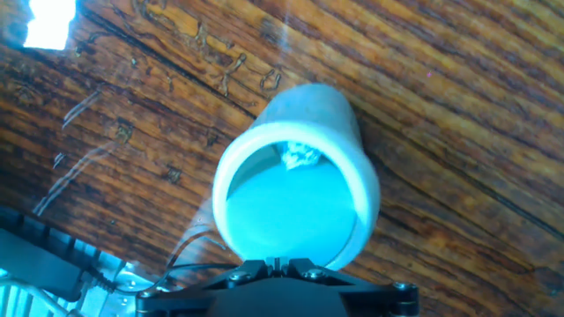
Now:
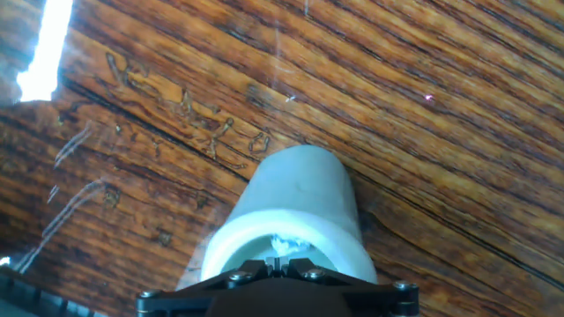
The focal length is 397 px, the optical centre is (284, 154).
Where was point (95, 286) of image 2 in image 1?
[103, 224]
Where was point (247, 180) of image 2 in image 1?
[255, 117]
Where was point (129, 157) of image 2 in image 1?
[143, 91]
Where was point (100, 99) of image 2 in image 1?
[117, 31]
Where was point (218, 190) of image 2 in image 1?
[228, 128]
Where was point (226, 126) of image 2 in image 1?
[238, 62]
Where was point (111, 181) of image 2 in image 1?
[124, 116]
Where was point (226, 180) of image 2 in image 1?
[236, 117]
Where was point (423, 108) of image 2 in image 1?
[432, 48]
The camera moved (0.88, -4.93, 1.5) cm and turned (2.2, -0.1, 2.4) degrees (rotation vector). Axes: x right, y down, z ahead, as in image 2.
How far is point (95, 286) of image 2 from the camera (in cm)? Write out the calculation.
Same point in image 1: (103, 224)
Lens distortion: small
Without the rotation = (103, 224) rotated by (-2.2, 0.1, -2.4) degrees = (106, 247)
Disparity in y = 247 − 286 = -39 px
Pixels from centre = 247 − 154 = 93 px
Depth = (focal length × move down − pixels from centre × move ahead) ÷ disparity = (397 × (-4.93) − 93 × 1.5) ÷ (-39) = (-1957.21 − 139.5) ÷ (-39) = -2096.71 ÷ (-39) = 53.8 cm
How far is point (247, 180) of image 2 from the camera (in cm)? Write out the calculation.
Same point in image 1: (255, 117)
Lens distortion: small
Without the rotation = (255, 117) rotated by (-2.2, 0.1, -2.4) degrees = (255, 134)
Disparity in y = 134 − 180 = -46 px
Pixels from centre = 134 − 154 = -20 px
Depth = (focal length × move down − pixels from centre × move ahead) ÷ disparity = (397 × (-4.93) − (-20) × 1.5) ÷ (-46) = (-1957.21 − (-30)) ÷ (-46) = -1927.21 ÷ (-46) = 41.9 cm
